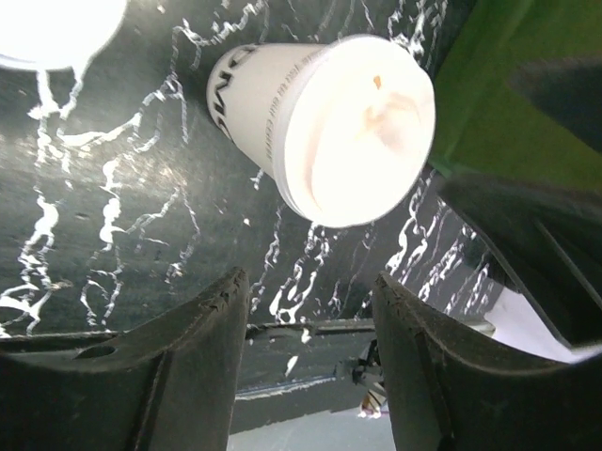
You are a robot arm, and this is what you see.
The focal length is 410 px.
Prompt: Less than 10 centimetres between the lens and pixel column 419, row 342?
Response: yes

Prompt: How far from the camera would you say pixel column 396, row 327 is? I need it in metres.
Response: The camera is 0.10 metres from pixel column 396, row 327.

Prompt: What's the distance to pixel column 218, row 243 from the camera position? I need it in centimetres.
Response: It's roughly 31 centimetres from the lens.

